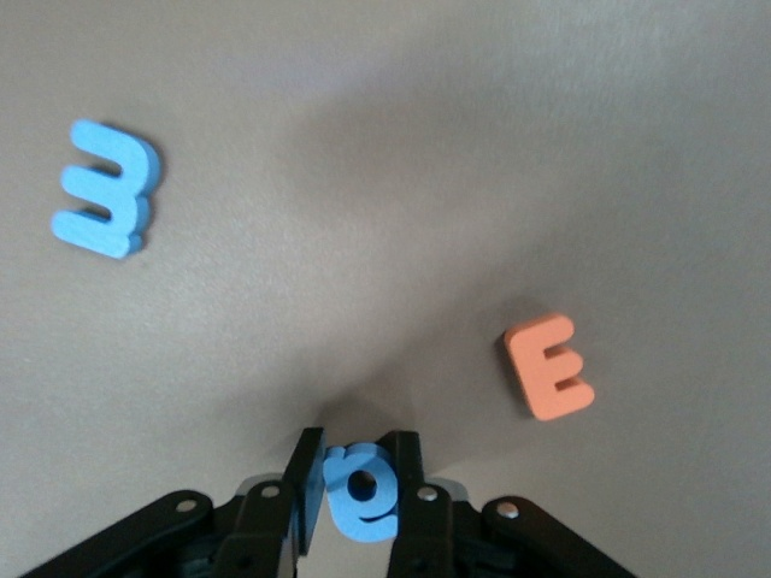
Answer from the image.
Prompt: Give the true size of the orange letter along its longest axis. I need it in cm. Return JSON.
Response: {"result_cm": 3.2}

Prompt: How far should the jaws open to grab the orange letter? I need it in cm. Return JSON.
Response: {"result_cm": 2.0}

